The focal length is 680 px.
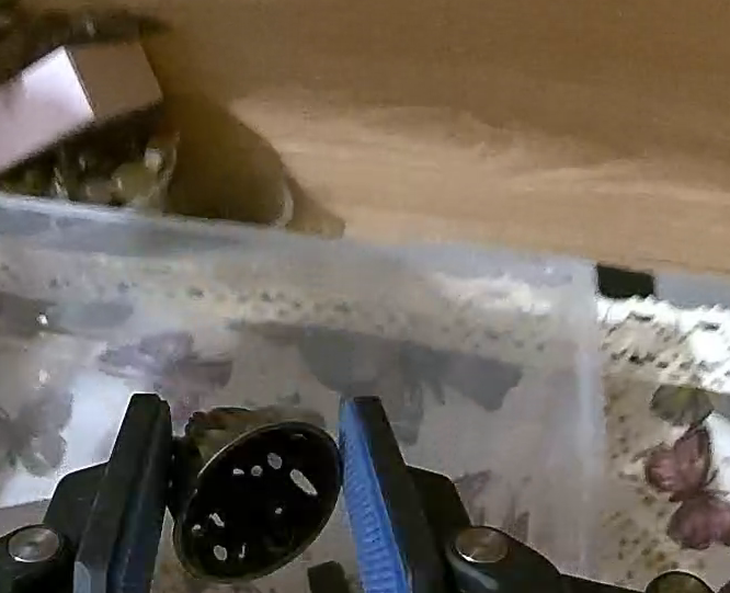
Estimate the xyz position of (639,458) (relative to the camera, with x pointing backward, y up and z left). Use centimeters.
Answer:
(-23.9, -6.2, -10.6)

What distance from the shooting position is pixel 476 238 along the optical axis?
353mm

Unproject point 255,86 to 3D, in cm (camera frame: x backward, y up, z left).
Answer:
(-32.1, 10.4, 5.2)

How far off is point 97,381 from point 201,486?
0.173m

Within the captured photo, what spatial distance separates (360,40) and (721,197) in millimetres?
197

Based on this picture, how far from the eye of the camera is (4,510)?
0.213m

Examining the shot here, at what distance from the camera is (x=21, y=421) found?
0.243m

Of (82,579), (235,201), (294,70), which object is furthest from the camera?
(235,201)

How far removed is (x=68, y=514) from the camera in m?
0.085

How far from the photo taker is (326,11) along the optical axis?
289 millimetres

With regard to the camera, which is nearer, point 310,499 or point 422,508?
point 422,508

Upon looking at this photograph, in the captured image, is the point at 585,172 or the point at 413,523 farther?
the point at 585,172

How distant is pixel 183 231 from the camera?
22.7cm

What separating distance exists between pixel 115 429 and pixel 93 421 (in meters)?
0.011

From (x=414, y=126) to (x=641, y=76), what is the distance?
0.113 m

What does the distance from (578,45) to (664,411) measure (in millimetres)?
159

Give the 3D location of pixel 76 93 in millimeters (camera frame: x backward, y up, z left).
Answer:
(-258, 86, 120)

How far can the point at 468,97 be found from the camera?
11.98 inches

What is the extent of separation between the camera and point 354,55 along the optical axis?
30.1cm

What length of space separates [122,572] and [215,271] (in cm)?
21.7

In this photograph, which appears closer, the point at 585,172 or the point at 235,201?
the point at 585,172

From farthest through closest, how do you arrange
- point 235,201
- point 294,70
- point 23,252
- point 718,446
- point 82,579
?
point 235,201 → point 294,70 → point 23,252 → point 718,446 → point 82,579

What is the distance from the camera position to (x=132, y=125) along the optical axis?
305 millimetres
